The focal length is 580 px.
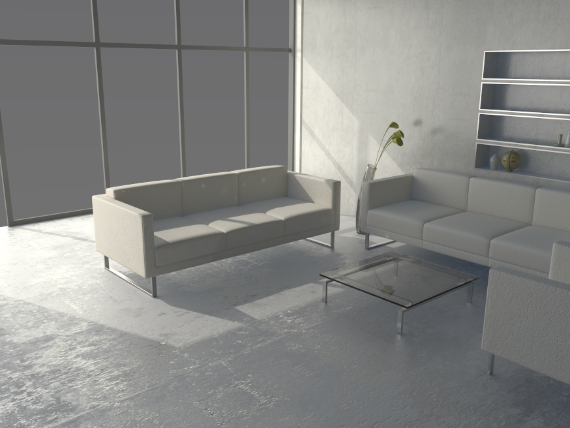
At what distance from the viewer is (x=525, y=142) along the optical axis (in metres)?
4.80

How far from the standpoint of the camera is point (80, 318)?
3.63 metres

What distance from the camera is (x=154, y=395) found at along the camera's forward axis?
9.12 feet

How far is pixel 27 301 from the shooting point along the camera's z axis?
3.89 m

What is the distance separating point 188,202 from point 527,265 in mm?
2576

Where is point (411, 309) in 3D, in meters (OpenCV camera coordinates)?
(0.75, 0.57, 3.45)

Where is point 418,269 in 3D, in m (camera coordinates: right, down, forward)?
(0.92, 0.38, 3.99)

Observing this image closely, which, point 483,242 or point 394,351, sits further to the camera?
point 483,242

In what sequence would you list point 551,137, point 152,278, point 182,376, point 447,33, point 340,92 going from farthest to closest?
point 340,92 → point 447,33 → point 551,137 → point 152,278 → point 182,376

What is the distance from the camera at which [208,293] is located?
4044 mm

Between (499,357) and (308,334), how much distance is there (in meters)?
1.07

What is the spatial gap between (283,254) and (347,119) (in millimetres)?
1885

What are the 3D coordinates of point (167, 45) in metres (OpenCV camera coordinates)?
(-1.30, -1.86, 6.43)

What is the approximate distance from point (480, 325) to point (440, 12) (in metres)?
2.86

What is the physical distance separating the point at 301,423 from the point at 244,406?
295mm

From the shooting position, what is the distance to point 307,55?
636cm

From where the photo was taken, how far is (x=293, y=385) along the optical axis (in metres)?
2.88

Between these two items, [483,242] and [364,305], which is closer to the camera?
[364,305]

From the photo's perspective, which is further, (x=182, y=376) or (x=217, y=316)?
(x=217, y=316)

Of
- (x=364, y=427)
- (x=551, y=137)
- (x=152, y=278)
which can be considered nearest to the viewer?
(x=364, y=427)

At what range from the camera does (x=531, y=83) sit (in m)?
4.55

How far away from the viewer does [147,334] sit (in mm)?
3415

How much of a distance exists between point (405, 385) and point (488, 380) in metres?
0.43
